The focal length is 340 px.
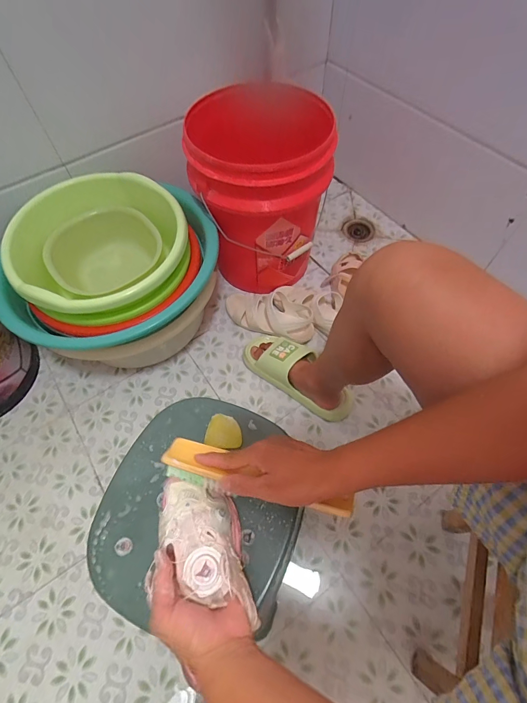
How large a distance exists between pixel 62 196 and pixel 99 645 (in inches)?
33.49

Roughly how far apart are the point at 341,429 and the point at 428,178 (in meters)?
0.865

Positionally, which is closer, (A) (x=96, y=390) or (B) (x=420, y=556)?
(B) (x=420, y=556)

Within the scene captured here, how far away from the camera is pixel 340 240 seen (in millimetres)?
1100

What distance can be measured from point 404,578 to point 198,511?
47.2cm

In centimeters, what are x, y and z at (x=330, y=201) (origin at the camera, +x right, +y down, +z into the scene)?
(23.4, -51.9, 119.2)

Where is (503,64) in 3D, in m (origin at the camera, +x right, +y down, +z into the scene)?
(0.370, -0.442, 0.530)

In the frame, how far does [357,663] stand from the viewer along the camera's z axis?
576 millimetres

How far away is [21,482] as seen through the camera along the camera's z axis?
0.731 m

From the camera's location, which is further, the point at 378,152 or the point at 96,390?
the point at 378,152

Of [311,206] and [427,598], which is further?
[311,206]

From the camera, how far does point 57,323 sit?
2.230 ft

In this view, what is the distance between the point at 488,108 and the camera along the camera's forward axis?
671 mm

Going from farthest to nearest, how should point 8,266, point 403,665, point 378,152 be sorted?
1. point 378,152
2. point 8,266
3. point 403,665

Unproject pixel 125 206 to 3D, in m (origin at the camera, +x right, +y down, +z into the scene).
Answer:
(-0.320, -0.335, 0.796)

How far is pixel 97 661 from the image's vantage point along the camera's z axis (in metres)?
0.583

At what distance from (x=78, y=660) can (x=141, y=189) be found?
0.903m

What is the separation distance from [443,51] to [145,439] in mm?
731

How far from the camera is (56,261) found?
0.810 meters

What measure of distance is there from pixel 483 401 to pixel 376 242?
929 millimetres

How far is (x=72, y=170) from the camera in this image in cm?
86.4

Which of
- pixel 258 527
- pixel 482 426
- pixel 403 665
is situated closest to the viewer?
pixel 482 426

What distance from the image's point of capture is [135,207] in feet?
2.625
